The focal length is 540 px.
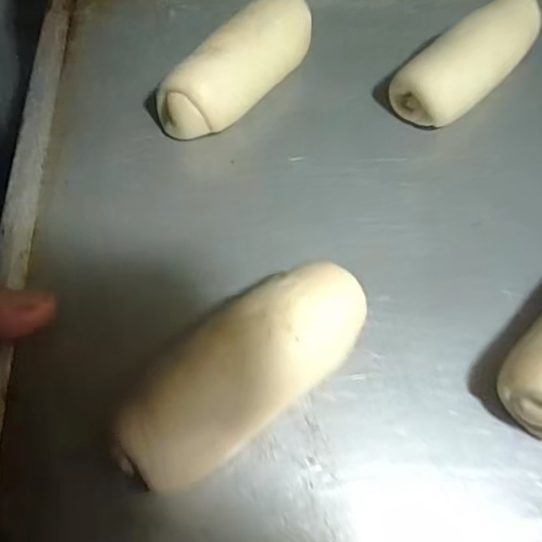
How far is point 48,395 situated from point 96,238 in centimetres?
7.1

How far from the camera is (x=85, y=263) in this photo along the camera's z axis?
22.0 cm

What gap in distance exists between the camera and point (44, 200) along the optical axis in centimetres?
23.2

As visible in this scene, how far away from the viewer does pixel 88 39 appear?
0.929ft

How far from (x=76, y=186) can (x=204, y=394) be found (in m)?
0.13

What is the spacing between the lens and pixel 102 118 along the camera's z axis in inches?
10.15

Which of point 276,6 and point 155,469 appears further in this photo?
point 276,6

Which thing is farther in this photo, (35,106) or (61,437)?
(35,106)

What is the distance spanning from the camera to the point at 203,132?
248 millimetres

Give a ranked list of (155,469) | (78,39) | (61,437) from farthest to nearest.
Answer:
(78,39) > (61,437) > (155,469)

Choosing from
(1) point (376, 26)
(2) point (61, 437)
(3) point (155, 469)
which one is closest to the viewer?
(3) point (155, 469)

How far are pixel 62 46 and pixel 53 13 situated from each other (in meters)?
0.03

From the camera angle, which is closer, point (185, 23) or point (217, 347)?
point (217, 347)

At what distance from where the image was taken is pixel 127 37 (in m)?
0.29

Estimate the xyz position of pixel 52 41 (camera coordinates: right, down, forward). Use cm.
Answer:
(-11.5, -12.0, 27.8)

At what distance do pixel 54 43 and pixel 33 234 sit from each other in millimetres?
119

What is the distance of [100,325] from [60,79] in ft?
0.46

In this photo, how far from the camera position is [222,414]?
0.16m

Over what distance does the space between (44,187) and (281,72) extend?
0.13m

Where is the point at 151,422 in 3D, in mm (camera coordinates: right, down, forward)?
(-35, 44, 155)

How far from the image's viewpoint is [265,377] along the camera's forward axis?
168mm

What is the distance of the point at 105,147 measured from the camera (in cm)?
25.0

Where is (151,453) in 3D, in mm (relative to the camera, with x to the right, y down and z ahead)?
(-34, 52, 154)
